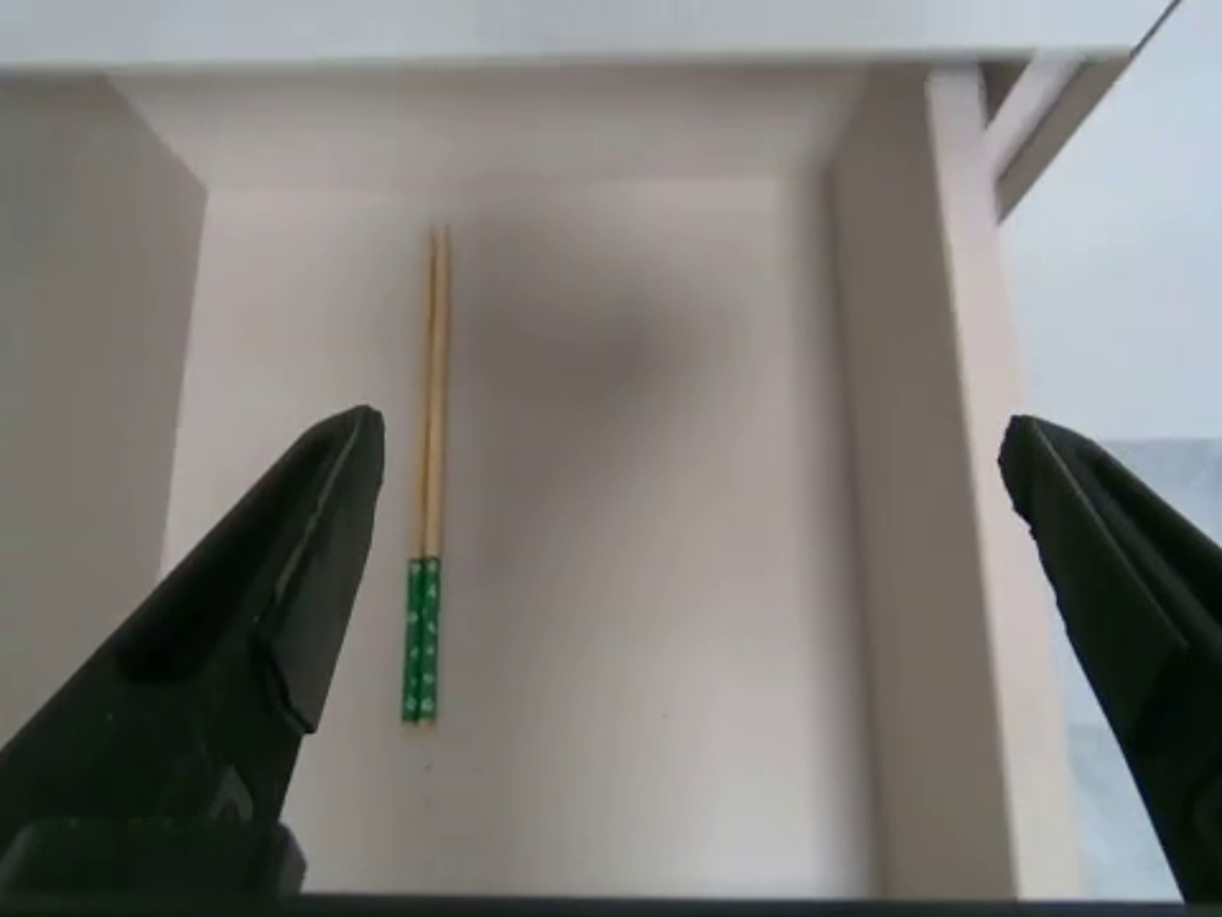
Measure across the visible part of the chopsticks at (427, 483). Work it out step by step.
True span ≈ 23.3 cm
Opposite edges: (418, 722), (437, 230)
Span in pixels = sqrt((437 - 418)^2 + (722 - 230)^2) = 492 px
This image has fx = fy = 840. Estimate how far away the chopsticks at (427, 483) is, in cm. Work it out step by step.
Depth = focal length * true span / span in pixels = 840 * 23.3 / 492 = 39.8 cm
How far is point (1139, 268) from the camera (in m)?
0.362
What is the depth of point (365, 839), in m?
0.367
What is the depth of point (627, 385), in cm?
40.9
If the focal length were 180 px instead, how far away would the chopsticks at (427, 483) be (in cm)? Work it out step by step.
Depth = focal length * true span / span in pixels = 180 * 23.3 / 492 = 8.5 cm
